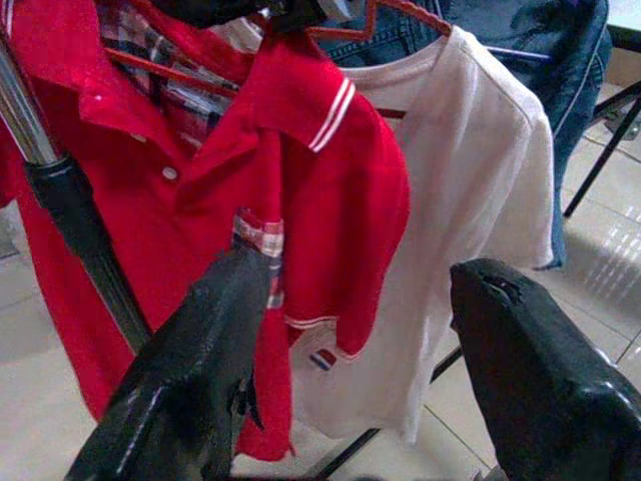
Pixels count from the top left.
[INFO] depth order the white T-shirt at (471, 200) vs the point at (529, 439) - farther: The white T-shirt at (471, 200)
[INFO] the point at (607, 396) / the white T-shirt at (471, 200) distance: 31 centimetres
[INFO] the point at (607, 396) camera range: 6 centimetres
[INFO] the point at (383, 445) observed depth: 80 centimetres
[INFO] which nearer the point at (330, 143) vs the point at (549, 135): The point at (330, 143)
